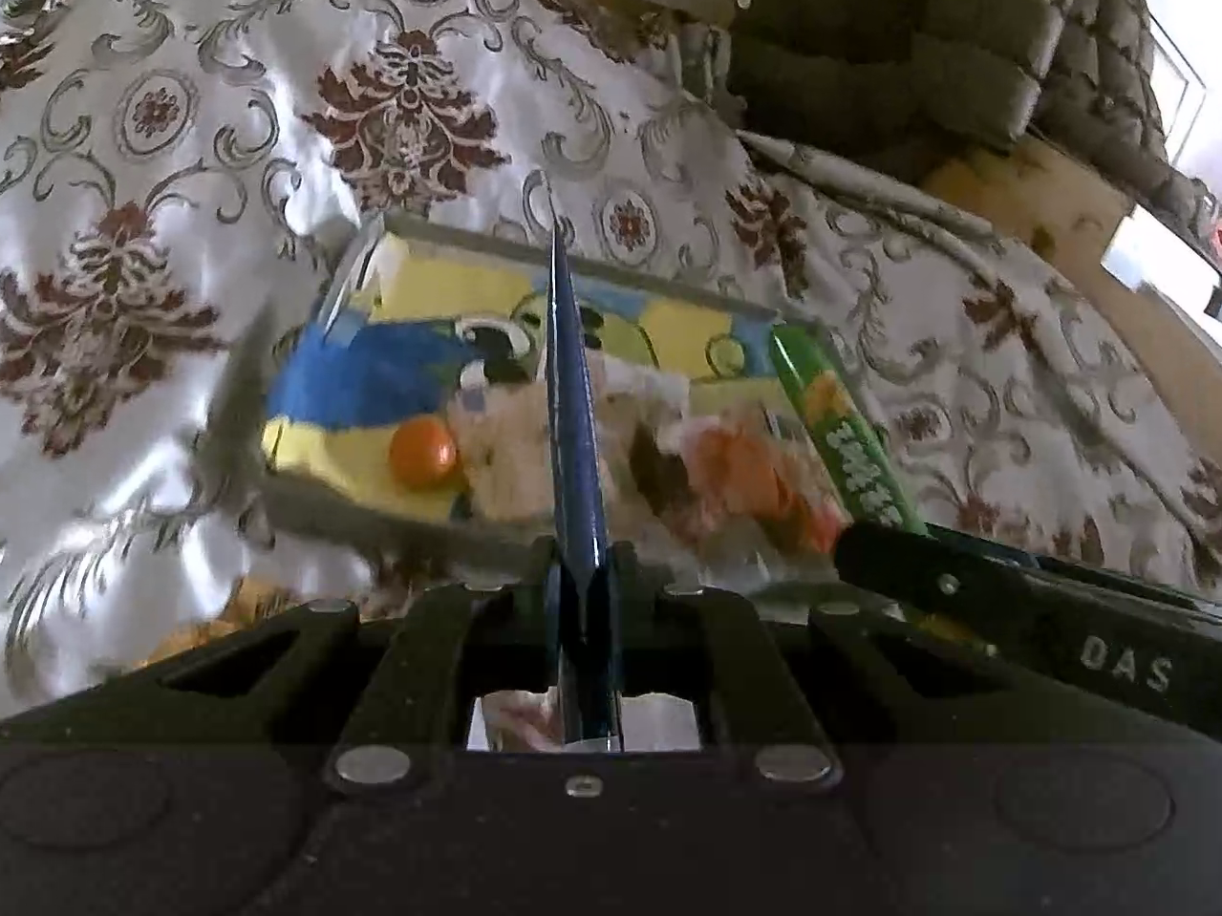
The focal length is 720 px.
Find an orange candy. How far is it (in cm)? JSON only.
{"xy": [424, 455], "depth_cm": 34.7}
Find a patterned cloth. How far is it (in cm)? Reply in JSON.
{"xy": [128, 187], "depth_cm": 38.8}
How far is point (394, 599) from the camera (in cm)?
29.9
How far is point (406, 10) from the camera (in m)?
0.552
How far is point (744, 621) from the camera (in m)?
0.091
